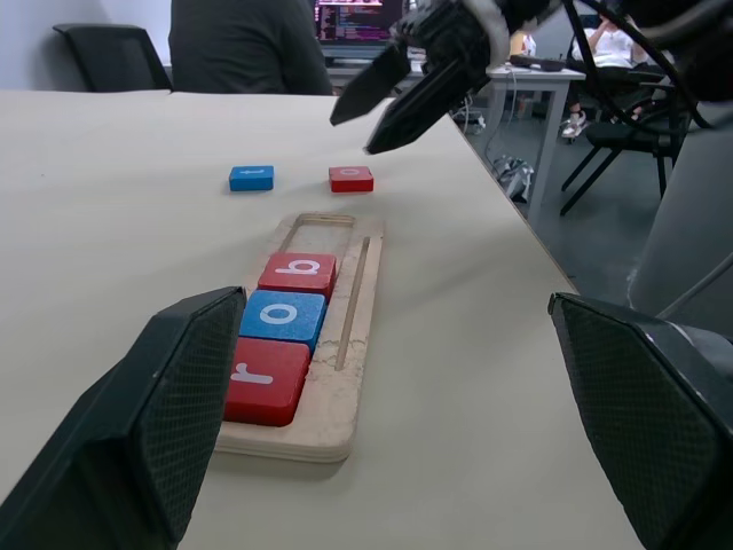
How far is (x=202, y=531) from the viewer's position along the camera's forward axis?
0.281 feet

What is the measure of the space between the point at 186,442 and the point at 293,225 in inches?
7.07

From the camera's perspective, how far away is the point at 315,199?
11.44 inches

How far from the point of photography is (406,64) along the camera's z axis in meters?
0.297

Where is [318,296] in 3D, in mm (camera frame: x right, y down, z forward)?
(-15, 5, 167)

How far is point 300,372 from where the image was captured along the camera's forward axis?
132mm

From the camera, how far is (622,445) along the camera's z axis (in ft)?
0.233

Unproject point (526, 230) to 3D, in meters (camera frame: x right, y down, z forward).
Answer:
(0.098, -0.031, 0.261)

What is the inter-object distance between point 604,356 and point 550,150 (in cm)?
137.2

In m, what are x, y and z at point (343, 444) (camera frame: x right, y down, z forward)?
(-0.004, 0.042, 0.118)

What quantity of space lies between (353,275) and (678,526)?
0.144 meters

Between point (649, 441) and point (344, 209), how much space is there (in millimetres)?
231

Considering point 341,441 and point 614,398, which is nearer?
point 614,398

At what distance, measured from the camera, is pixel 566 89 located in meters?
1.148

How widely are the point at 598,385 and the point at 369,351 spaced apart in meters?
0.091

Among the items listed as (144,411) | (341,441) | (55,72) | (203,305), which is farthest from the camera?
(55,72)

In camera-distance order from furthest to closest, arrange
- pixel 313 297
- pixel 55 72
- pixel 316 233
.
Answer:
pixel 55 72 → pixel 316 233 → pixel 313 297

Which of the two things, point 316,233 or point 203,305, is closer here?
point 203,305

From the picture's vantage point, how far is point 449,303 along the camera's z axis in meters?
0.192

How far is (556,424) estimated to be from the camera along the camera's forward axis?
12.2 cm

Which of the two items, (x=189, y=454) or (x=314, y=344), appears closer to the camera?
(x=189, y=454)

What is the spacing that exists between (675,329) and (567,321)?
0.075ft

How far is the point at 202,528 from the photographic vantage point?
0.086m
